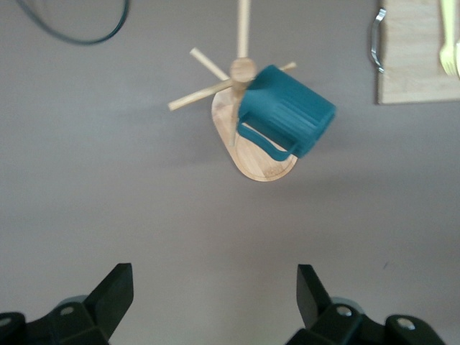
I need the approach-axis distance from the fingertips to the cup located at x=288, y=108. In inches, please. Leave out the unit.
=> 6
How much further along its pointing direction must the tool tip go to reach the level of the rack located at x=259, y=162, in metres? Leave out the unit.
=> 0.41
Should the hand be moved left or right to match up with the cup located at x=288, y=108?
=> right
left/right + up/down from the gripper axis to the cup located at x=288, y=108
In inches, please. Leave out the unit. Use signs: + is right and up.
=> [+3, +5]
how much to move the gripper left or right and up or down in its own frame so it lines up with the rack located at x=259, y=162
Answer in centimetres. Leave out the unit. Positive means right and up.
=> [+6, +5]
